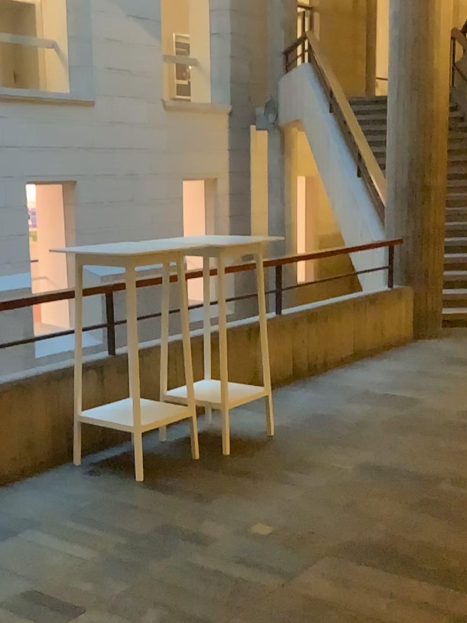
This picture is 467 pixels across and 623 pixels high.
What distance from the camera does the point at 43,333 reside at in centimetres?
473

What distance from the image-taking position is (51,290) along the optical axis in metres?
4.67

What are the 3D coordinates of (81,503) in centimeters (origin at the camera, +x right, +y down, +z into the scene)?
(-73, 92, 440)

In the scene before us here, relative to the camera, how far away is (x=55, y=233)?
15.4 feet

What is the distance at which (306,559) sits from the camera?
3.71m

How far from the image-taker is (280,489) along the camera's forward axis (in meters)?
4.52

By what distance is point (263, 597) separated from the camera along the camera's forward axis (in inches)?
133

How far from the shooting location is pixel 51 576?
355cm

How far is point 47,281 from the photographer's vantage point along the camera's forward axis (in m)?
4.68

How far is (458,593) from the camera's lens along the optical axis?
3.38 meters
